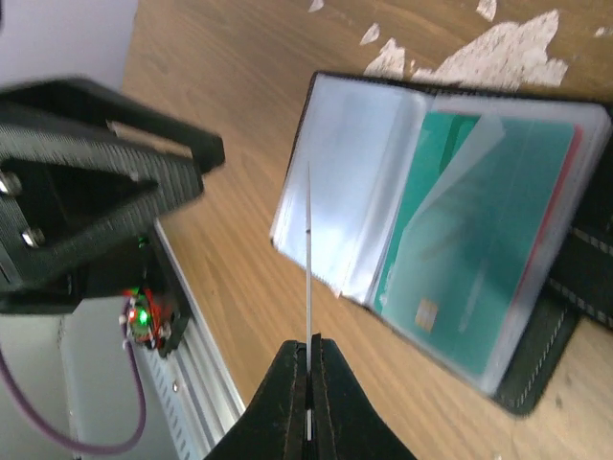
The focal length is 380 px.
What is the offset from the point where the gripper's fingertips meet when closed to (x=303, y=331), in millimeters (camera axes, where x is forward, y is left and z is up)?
(120, 3, -24)

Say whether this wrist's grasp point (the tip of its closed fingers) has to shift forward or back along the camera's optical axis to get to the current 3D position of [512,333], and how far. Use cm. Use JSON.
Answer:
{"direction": "forward", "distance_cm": 2.3}

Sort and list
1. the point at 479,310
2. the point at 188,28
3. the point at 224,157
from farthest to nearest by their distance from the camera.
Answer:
the point at 188,28 > the point at 224,157 > the point at 479,310

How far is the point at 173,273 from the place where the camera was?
354 mm

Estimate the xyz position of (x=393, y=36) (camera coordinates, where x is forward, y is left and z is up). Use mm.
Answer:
(172, -39, 90)

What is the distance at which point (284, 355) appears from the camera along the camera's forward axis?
0.082 metres

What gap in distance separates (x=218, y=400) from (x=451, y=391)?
0.656 feet

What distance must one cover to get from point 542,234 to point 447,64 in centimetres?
8.1

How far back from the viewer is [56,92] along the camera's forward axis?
0.163m

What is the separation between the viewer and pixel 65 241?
138mm

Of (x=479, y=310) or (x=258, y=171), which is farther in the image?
(x=258, y=171)

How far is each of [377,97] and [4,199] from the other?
14.8 centimetres

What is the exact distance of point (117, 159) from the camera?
0.129m

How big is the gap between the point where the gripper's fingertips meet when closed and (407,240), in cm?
7.4

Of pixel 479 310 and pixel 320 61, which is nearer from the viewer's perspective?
pixel 479 310

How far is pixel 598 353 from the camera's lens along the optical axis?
113 mm

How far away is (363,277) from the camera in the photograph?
172mm

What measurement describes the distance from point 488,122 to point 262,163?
0.504 ft

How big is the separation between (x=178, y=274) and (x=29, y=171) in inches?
8.97

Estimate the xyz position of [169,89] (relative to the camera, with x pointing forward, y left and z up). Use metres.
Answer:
(0.375, 0.140, 0.143)

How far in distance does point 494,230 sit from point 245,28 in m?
0.232

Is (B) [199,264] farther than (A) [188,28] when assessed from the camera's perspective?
No

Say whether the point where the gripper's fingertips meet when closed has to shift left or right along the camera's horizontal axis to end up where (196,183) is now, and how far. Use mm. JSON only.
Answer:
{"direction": "left", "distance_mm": 41}

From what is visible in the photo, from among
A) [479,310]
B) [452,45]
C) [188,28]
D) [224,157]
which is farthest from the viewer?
[188,28]

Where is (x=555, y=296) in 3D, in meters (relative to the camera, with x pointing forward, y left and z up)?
(0.115, -0.077, -0.020)

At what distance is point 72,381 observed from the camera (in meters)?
0.708

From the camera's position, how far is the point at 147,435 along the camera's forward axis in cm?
40.0
